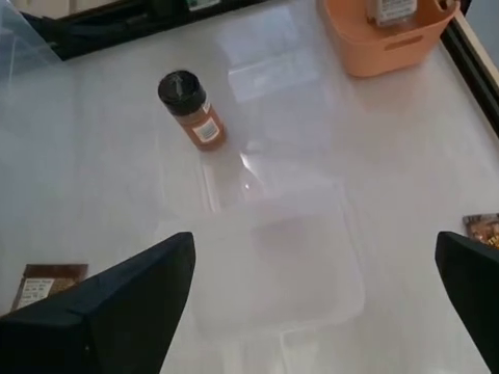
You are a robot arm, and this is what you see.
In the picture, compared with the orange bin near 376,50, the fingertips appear lower.
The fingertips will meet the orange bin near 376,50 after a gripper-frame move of 93 mm to the right, 67 mm up and 325 mm forward.
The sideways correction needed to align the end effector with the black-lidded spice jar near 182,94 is 119 mm to the left.
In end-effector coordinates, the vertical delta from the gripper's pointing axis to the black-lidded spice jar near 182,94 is 23 mm up.
